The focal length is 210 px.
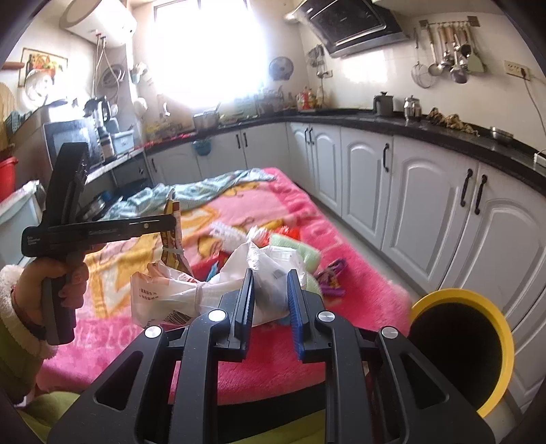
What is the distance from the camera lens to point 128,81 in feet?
4.322

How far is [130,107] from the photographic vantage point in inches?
57.28

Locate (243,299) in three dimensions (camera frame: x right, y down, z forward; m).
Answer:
(-0.012, 0.034, 0.089)

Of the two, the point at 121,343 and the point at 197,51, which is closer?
the point at 121,343

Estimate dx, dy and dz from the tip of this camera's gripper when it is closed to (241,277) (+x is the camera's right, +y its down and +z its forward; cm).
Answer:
(-2.0, -0.3, 0.1)

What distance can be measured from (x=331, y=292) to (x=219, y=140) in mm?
1698

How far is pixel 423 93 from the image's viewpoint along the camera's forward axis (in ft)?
2.760

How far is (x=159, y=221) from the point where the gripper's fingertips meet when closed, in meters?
0.133

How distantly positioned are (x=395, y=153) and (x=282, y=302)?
2.833 feet

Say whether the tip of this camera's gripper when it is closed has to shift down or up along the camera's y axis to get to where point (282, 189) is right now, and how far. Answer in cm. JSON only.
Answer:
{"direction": "up", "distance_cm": 14.6}

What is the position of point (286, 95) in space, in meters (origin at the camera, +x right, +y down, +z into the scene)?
(0.174, -1.472, 2.076)

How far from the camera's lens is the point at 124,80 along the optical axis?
50.49 inches

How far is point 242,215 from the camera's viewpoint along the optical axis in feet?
1.785

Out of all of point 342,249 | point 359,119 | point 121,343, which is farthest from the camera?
point 359,119

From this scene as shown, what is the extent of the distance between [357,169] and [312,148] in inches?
20.83

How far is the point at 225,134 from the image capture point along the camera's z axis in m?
1.667

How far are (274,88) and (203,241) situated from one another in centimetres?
223.8

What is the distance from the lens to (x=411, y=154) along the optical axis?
0.639m

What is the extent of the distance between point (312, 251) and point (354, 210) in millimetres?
988

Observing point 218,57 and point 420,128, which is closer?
point 420,128

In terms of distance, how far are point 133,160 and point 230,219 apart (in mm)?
1533

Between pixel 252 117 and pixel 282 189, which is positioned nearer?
pixel 282 189

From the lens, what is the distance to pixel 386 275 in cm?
96.9

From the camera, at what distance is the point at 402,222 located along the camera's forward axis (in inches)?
31.43

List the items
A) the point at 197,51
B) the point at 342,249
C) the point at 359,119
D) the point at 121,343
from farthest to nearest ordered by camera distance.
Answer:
the point at 197,51 → the point at 359,119 → the point at 342,249 → the point at 121,343

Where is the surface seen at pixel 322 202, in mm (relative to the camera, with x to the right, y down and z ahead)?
(427, -185, 1702)

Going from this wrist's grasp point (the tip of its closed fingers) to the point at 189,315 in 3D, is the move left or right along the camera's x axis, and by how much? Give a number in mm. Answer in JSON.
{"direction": "left", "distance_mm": 69}
